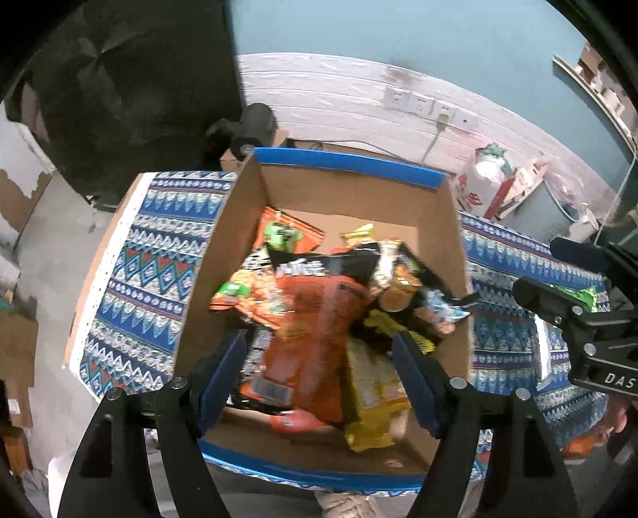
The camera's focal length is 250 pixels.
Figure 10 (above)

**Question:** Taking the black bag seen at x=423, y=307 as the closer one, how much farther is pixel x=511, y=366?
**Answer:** 9.2cm.

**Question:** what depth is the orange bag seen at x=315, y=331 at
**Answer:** 16.4cm.

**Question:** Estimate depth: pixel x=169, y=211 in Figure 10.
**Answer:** 35.0cm.

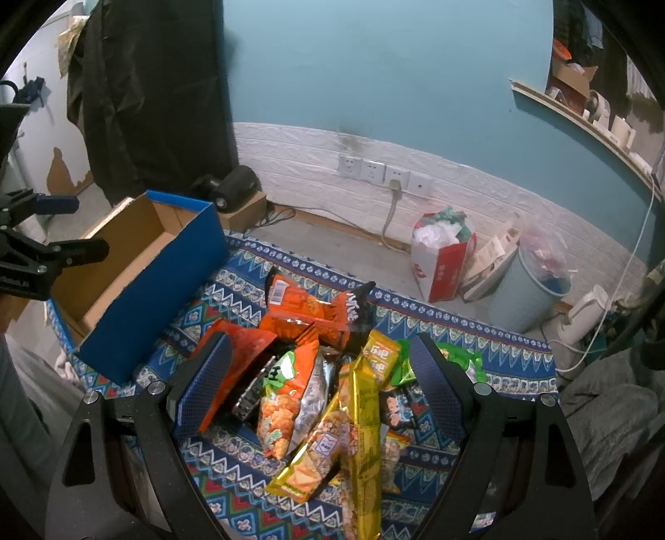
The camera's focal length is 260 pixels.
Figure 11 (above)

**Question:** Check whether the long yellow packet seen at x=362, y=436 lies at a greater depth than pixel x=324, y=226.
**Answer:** Nope.

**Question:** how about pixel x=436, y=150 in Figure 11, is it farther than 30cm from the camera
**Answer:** Yep.

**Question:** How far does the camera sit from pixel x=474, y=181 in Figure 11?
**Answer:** 68.1cm.

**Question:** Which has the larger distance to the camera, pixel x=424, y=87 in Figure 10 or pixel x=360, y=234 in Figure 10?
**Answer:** Pixel x=424, y=87 in Figure 10.

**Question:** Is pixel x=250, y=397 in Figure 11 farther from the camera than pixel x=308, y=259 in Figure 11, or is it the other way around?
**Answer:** Pixel x=308, y=259 in Figure 11.

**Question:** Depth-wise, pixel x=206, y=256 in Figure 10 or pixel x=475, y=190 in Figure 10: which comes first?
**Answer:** Pixel x=206, y=256 in Figure 10.

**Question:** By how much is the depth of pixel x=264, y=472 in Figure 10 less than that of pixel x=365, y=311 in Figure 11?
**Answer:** 19.0cm.

